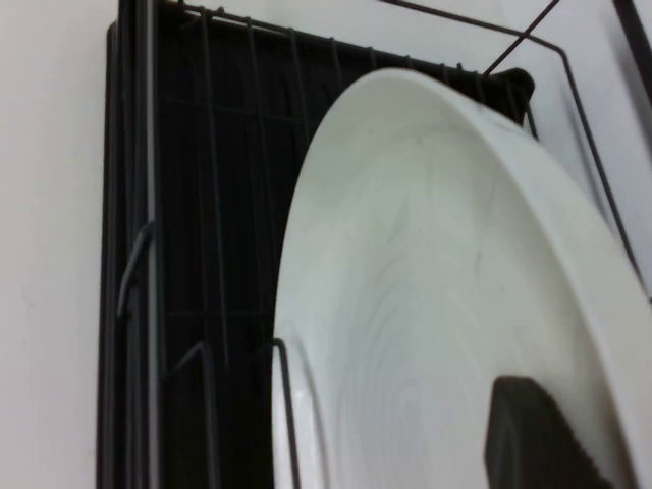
What's the as-the-crow-flies distance from the surface at column 70, row 252 to the surface at column 264, row 389? Answer: 120 mm.
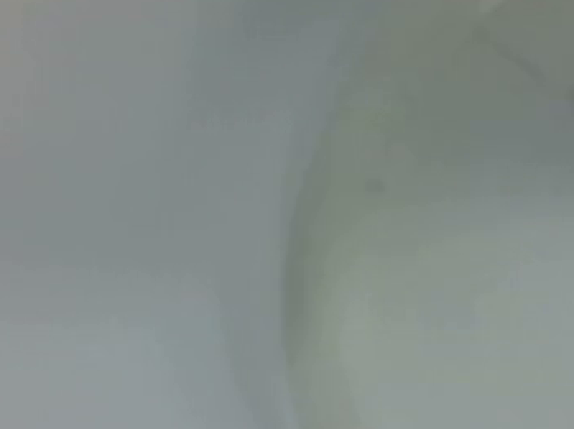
What's the as-the-crow-flies distance from the surface at column 436, row 209 to the surface at column 435, row 388? Answer: 36 mm.
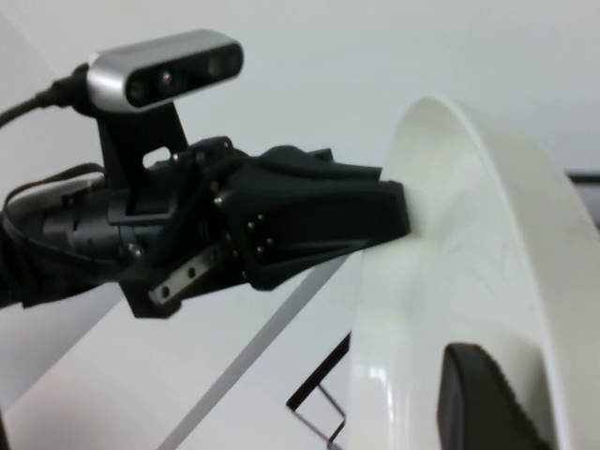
What's the as-the-crow-flies distance from the surface at column 306, row 147 to the surface at column 266, row 96? Answer: 88 mm.
